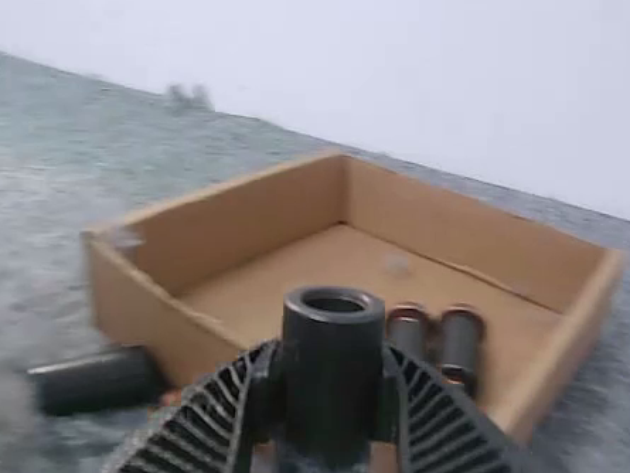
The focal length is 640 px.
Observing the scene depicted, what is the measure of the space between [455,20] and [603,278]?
0.731 ft

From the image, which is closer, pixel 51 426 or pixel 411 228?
pixel 51 426

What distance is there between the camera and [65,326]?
0.251 meters

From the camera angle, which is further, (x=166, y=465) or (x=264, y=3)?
(x=264, y=3)

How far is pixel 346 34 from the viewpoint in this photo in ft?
1.457

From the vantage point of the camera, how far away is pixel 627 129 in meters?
0.388

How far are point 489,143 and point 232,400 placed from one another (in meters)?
0.364

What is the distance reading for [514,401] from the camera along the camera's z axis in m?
0.183

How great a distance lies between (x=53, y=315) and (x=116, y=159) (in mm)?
172

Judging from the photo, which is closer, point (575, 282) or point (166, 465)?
point (166, 465)

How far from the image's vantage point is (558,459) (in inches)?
8.51

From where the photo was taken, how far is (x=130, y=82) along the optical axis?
21.56 inches

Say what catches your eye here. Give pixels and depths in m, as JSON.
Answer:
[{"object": "black sleeve", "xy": [331, 375], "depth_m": 0.110}, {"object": "white wall", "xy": [466, 12], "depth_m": 0.401}]

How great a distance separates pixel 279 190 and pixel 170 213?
0.201 ft

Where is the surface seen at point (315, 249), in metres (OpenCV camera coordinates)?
(0.000, 0.007, 0.322)

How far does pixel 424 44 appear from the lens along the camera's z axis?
1.385ft

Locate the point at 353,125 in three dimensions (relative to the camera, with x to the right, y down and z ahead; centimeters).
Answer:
(2.8, -8.2, 47.1)

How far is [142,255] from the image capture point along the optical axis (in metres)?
0.259
